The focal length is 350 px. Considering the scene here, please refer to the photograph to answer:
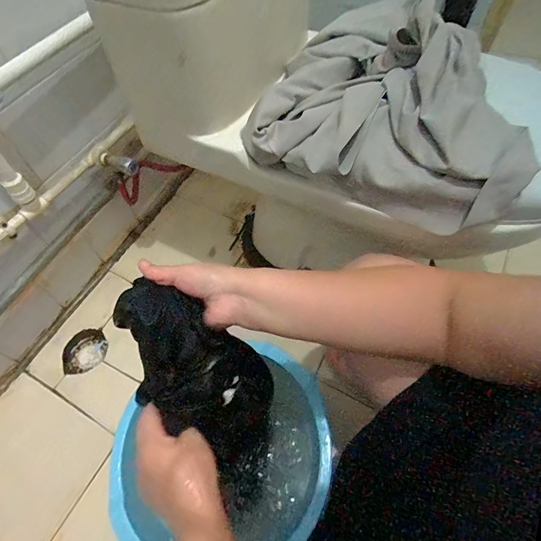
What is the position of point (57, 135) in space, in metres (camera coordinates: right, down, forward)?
(-0.385, -0.244, 0.615)

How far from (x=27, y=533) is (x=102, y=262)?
1.914 ft

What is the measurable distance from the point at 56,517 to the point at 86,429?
0.153 metres

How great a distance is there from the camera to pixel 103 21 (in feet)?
1.483

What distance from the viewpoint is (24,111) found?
1.854 feet

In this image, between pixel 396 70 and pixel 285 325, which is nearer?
pixel 285 325

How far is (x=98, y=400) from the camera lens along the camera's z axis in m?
0.771

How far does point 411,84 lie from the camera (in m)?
0.452

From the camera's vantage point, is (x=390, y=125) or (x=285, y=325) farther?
(x=390, y=125)

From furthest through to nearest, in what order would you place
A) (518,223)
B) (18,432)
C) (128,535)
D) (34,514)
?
(18,432) > (34,514) > (128,535) > (518,223)

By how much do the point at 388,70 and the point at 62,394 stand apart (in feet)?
2.905

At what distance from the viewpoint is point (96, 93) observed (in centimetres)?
55.5

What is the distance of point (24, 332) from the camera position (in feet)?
2.639

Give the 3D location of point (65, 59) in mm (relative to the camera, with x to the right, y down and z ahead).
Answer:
(-307, -315, 505)

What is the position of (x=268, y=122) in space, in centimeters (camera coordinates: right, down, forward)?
(-0.3, -20.5, 48.2)

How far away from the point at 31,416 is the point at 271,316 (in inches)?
27.98

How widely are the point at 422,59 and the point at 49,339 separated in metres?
0.951

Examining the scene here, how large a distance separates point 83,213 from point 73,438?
1.577 ft

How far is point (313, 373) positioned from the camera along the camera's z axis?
0.609m

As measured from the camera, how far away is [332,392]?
1.975 ft

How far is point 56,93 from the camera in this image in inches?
21.72

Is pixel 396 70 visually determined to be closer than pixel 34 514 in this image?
Yes

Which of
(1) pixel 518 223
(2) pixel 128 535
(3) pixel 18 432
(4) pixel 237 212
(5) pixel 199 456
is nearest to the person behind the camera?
(5) pixel 199 456
